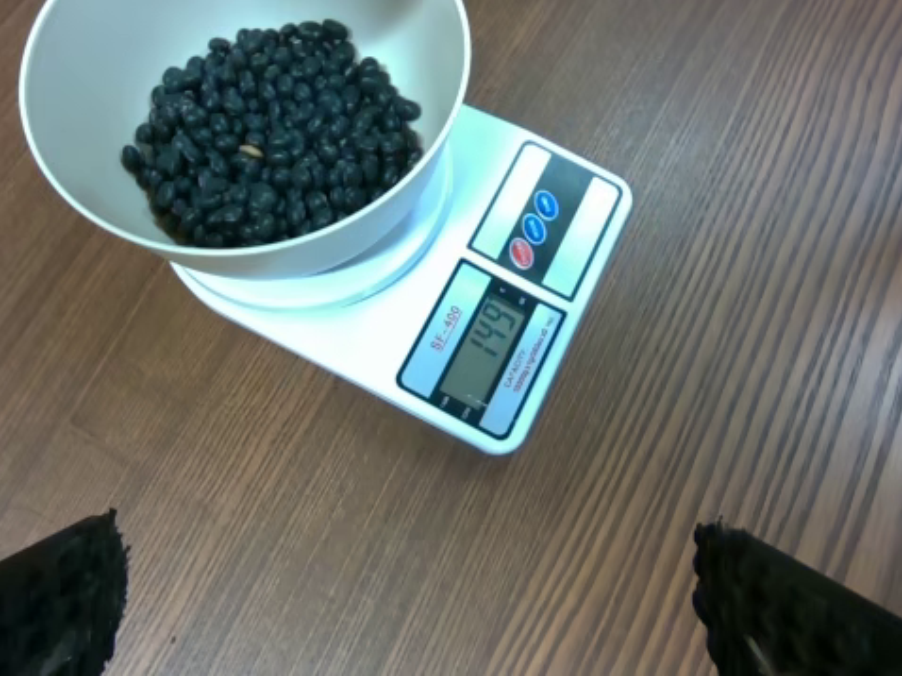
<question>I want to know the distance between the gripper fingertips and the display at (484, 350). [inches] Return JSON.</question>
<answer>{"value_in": 7.4}</answer>
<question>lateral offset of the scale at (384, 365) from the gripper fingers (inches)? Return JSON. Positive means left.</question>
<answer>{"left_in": 0.7}</answer>
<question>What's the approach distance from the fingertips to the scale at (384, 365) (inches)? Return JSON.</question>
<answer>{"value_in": 6.6}</answer>
